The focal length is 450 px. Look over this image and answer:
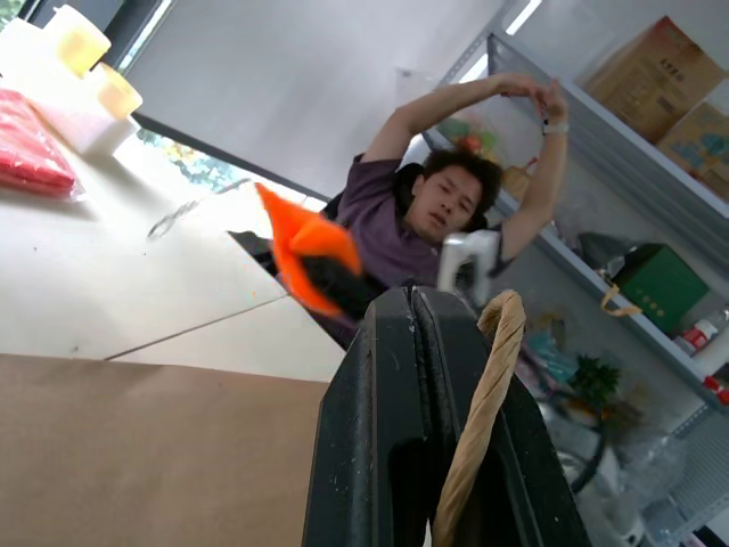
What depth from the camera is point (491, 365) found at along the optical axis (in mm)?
63

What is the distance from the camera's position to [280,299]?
2.130 feet

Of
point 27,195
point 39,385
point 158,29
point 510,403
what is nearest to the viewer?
point 510,403

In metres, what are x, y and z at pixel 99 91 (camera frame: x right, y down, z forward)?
(-0.316, -0.217, 0.535)

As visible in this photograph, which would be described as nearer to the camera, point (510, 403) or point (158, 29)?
point (510, 403)

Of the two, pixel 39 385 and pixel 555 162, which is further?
pixel 555 162

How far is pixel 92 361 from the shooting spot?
1.014 feet

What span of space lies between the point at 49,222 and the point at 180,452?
0.252 metres

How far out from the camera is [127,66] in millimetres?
863

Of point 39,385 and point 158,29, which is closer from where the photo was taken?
point 39,385

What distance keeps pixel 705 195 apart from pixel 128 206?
55.93 inches

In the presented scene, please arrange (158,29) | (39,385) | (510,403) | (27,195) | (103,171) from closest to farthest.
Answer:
1. (510,403)
2. (39,385)
3. (27,195)
4. (103,171)
5. (158,29)

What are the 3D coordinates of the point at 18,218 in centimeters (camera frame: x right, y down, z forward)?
(-29.1, -4.6, 37.7)

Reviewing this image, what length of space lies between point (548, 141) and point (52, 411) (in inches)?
37.93

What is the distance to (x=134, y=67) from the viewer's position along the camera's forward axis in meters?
0.876

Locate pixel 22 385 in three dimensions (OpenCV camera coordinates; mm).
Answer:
(-199, 67, 259)

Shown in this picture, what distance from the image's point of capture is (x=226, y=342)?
18.17 inches

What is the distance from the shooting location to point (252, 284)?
2.024 ft

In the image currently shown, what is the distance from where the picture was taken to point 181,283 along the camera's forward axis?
19.20 inches

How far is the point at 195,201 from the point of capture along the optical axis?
695 millimetres

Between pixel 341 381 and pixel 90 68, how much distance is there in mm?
668

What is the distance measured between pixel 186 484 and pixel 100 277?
0.694 ft

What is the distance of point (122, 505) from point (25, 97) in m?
0.498
